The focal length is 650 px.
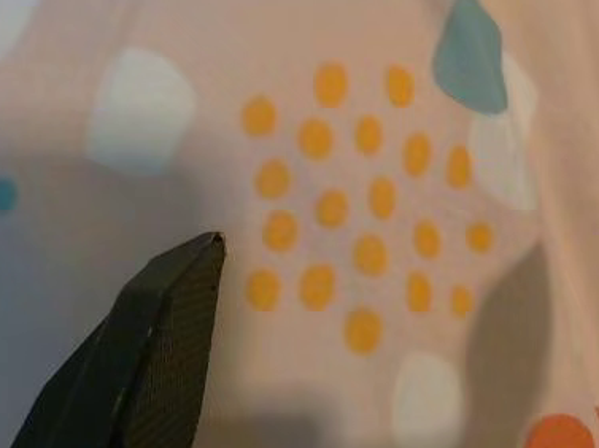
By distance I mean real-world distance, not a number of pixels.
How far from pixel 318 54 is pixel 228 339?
0.181 feet

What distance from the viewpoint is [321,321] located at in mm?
119

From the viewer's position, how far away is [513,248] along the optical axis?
0.420ft

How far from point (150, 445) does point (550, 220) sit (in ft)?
0.300

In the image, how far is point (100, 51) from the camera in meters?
0.116

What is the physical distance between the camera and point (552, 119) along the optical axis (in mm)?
137

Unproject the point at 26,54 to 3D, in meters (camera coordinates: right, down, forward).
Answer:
(-0.047, -0.029, 0.115)

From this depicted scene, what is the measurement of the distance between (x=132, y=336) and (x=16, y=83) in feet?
0.187

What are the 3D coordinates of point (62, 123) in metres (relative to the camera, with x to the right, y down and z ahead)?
(-0.040, -0.017, 0.114)

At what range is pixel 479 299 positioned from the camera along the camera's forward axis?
12.5 cm

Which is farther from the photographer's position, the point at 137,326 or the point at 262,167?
the point at 262,167

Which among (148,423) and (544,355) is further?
(544,355)

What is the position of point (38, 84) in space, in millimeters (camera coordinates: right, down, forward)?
(-44, -24, 114)

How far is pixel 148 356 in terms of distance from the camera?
0.080m

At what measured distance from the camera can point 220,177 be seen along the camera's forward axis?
0.386 ft

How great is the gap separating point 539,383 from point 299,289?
5.3 cm

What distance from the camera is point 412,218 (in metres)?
0.123

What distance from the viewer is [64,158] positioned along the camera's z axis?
4.47 inches

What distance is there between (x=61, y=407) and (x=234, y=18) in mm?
76

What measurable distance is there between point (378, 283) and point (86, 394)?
0.196ft
